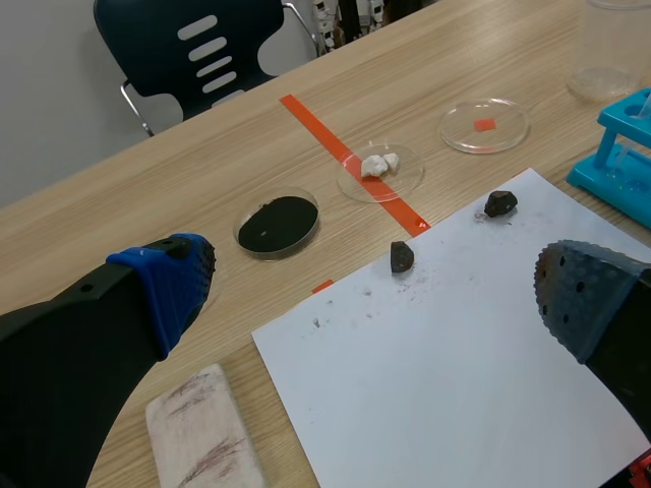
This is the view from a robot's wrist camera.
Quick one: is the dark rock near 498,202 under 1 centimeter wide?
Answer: No.
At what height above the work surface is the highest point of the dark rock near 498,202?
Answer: Measured up from the work surface, the highest point of the dark rock near 498,202 is at 2.1 centimeters.
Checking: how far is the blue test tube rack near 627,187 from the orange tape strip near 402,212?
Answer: In the real scene, the blue test tube rack near 627,187 and the orange tape strip near 402,212 are separated by 18.1 centimeters, point to point.
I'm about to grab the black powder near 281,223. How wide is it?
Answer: The physical width of the black powder near 281,223 comes out to 7.5 centimeters.
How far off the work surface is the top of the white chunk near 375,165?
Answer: Measured up from the work surface, the highest point of the white chunk near 375,165 is at 1.6 centimeters.
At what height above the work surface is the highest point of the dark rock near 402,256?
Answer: Measured up from the work surface, the highest point of the dark rock near 402,256 is at 2.1 centimeters.
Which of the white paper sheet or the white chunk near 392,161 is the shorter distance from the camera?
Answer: Checking the white paper sheet against the white chunk near 392,161, the one with less depth is the white paper sheet.
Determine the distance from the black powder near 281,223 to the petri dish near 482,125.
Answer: In the real scene, the black powder near 281,223 and the petri dish near 482,125 are separated by 23.7 centimeters, point to point.
